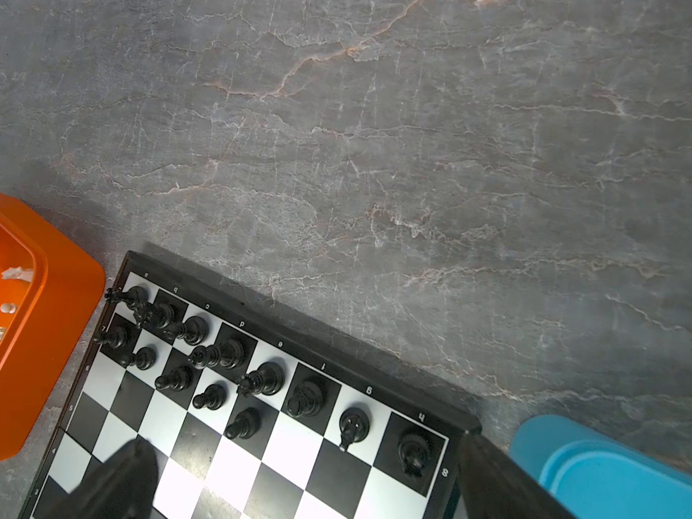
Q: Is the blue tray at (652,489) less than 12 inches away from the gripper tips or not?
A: Yes.
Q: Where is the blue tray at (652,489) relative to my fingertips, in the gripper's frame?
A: Right: 6.9 inches, down: 3.3 inches, forward: 1.6 inches.
